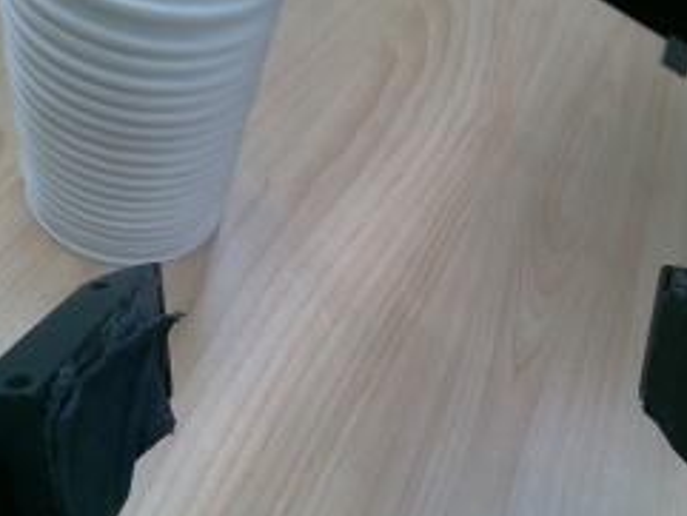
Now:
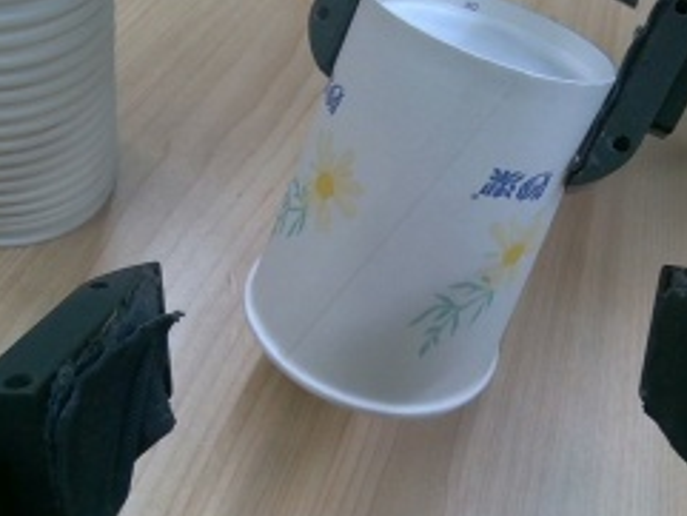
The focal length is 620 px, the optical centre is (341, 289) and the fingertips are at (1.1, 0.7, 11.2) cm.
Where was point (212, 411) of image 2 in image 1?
[305, 432]
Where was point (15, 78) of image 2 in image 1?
[160, 103]
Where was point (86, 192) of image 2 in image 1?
[199, 219]
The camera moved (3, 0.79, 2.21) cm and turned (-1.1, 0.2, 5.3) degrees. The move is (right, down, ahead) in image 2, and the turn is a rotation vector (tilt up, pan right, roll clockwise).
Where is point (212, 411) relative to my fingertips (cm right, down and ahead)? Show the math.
In image 1: (305, 432)
Lens distortion: small
Without the rotation = (305, 432) rotated by (1.1, -0.2, -5.3) degrees = (316, 422)
Parallax in x = 316 - 212 = 104 px
Pixels from centre = 316 - 341 = -25 px
Depth = (focal length · move right - pixels from centre · move ahead) / parallax = (620 · 3 - (-25) · 2.21) / 104 = (1860 - (-55.25)) / 104 = 1915.25 / 104 = 18.4 cm
Right of the camera = (x - centre x) · depth / focal length = (212 - 341) · 18.4 / 620 = -3.8 cm
Down from the camera = (y - centre y) · depth / focal length = (411 - 289) · 18.4 / 620 = 3.6 cm
From the fingertips = (right, down, depth) - fingertips = (-3.8, 3.6, 18.4) - (1.1, 0.7, 11.2) = (-4.9, 2.9, 7.2) cm
Between the fingers? no
